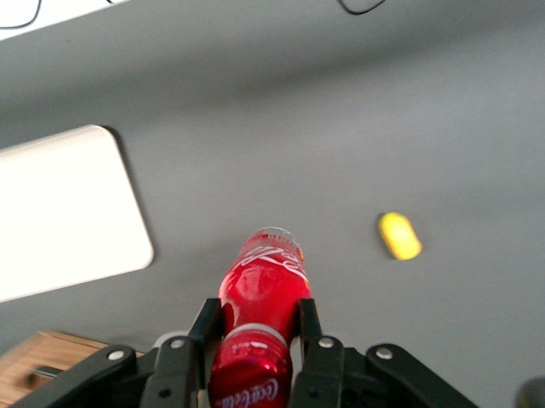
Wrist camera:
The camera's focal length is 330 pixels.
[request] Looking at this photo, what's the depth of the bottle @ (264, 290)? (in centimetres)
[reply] That's 13.6 cm.
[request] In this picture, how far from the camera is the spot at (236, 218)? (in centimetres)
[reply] That's 57.7 cm.
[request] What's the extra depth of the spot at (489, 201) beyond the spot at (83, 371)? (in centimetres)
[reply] The gap is 46.0 cm.
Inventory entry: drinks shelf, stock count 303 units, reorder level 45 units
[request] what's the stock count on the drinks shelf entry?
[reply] 303 units
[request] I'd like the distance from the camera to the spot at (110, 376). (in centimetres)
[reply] That's 9.5 cm.
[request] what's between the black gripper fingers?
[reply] the red bottle
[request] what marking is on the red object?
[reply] white cursive lettering
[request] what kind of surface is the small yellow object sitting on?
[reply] It's on a plain, smooth grey surface.
